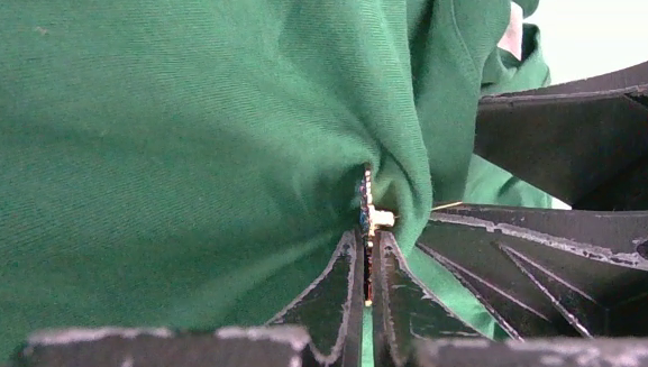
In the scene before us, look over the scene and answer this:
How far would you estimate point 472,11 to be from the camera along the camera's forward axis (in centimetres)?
18.4

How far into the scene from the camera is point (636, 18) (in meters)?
0.468

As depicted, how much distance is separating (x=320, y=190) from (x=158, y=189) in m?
0.046

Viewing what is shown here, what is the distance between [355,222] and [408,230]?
0.66 inches

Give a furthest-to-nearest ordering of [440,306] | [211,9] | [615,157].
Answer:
[615,157] → [211,9] → [440,306]

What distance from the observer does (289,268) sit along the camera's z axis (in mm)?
147

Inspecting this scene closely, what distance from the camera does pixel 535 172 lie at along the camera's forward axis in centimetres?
19.6

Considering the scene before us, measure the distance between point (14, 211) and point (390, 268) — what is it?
3.02 inches

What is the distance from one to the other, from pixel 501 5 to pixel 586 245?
0.107 meters

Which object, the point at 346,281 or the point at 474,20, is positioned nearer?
the point at 346,281

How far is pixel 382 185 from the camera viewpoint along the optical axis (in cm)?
15.0

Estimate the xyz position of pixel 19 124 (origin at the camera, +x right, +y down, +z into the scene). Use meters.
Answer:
(-0.059, -0.012, 0.101)

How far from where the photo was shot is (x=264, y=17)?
132 mm

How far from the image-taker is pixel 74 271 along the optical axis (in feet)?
0.357

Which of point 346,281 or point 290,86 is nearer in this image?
point 346,281

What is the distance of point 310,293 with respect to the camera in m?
0.097

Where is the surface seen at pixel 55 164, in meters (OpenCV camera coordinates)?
(-0.055, -0.004, 0.106)

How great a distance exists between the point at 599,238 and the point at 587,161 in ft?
0.225

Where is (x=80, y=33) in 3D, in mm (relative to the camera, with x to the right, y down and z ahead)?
(-50, -31, 106)

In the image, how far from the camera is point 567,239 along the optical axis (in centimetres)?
13.0

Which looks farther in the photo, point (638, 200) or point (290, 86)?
point (638, 200)

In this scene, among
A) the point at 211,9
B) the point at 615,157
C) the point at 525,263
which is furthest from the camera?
the point at 615,157

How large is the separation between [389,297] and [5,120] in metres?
0.081
